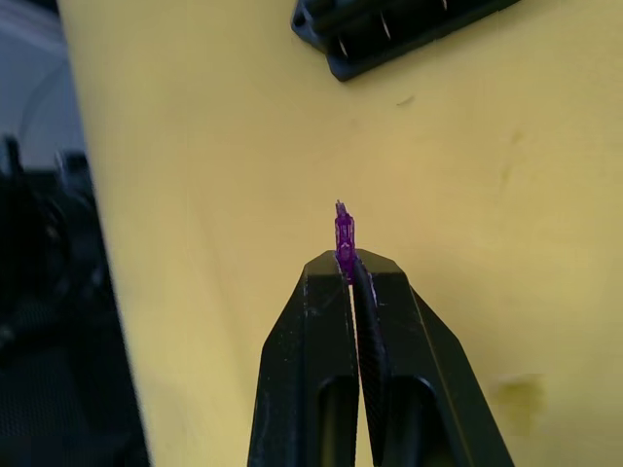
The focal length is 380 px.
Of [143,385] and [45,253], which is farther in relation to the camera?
[45,253]

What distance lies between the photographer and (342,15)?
114 mm

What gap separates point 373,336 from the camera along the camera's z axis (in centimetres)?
6.7

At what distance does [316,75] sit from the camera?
13.9 cm

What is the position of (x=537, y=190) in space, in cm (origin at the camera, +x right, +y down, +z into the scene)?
(6.7, -1.2, 11.0)

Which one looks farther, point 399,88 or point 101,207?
point 101,207

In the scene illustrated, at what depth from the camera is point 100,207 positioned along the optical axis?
191mm

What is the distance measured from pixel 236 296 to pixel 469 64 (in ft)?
0.393

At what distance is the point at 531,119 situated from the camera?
0.363 ft

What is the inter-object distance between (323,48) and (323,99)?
0.017m

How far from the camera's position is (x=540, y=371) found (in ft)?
0.350

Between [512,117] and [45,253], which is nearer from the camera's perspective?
[512,117]

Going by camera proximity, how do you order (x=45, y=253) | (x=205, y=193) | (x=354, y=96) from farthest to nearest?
(x=45, y=253) → (x=205, y=193) → (x=354, y=96)

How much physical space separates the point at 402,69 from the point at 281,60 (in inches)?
1.87

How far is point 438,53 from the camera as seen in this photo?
121 mm

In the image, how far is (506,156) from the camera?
0.113 meters

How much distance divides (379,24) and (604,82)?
67 millimetres

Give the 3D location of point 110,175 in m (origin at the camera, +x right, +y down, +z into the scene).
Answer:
(-0.100, -0.028, 0.187)

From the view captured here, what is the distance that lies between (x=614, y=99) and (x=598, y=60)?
0.039 feet

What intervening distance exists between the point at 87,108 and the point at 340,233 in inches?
6.61

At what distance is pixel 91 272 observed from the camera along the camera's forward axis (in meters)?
0.208

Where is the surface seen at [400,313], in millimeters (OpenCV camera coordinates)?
(16, 15, 68)

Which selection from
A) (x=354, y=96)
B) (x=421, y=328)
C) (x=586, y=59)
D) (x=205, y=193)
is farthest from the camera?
(x=205, y=193)
